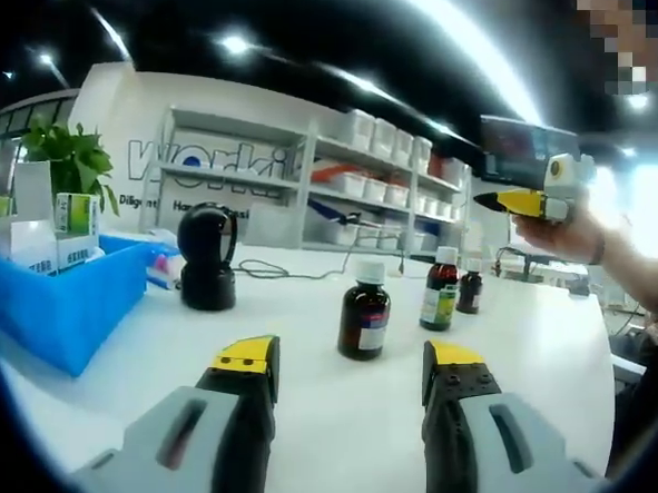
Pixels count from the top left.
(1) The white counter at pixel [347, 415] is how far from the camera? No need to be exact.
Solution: 14 centimeters
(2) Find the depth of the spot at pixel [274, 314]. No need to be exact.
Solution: 33 centimeters
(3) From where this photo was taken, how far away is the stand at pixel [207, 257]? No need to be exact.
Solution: 29 centimeters
